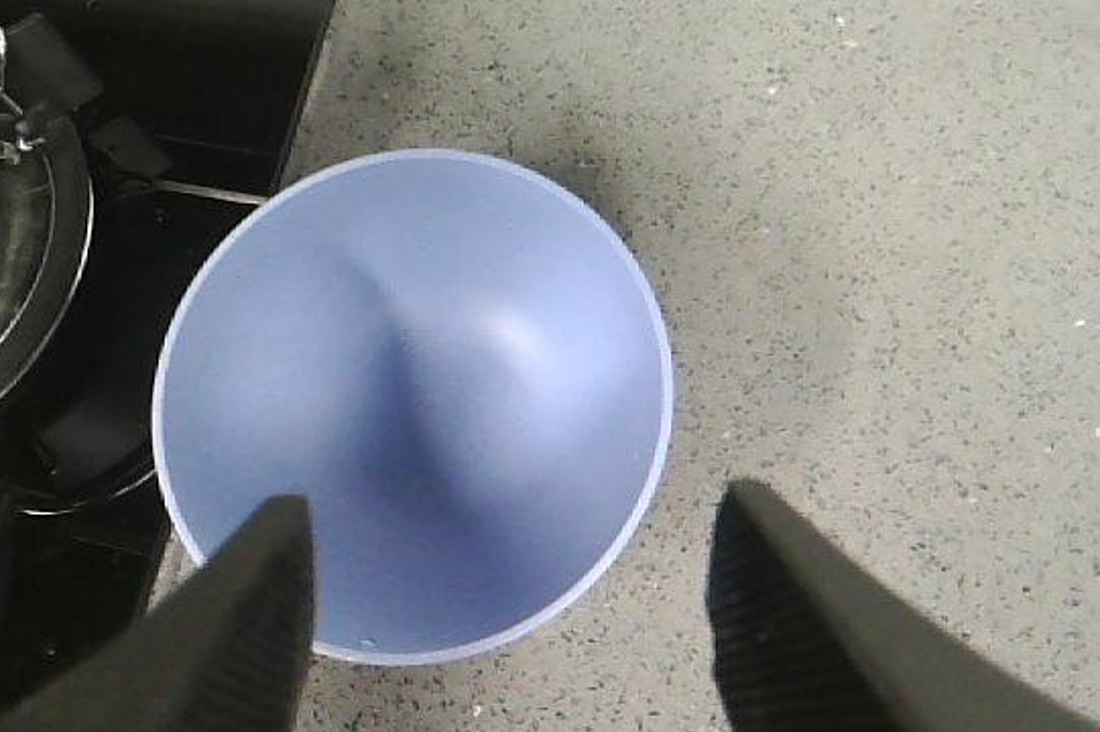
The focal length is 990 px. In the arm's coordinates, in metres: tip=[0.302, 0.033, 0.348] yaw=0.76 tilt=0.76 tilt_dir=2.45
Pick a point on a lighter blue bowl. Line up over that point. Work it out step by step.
Lighter blue bowl: pixel (423, 346)
Spot straight below the gripper: (603, 650)
Offset right in the image: about -0.056 m
Offset up in the image: about 0.102 m
Image right, in the arm's axes = (cos(yaw), sin(yaw)) = (cos(0.76), sin(0.76)) = (0.725, 0.689)
Image up, in the arm's axes = (-sin(yaw), cos(yaw)) = (-0.689, 0.725)
Move = offset right * image right + offset up * image up = -0.056 * (0.725, 0.689) + 0.102 * (-0.689, 0.725) = (-0.111, 0.035) m
Target = tip + move = (0.302, 0.033) + (-0.111, 0.035) = (0.191, 0.068) m
Length of the move = sqrt((-0.111)^2 + 0.035^2) = 0.116 m
Already lined up (within 0.02 m)? 0.116 >= 0.02, so no
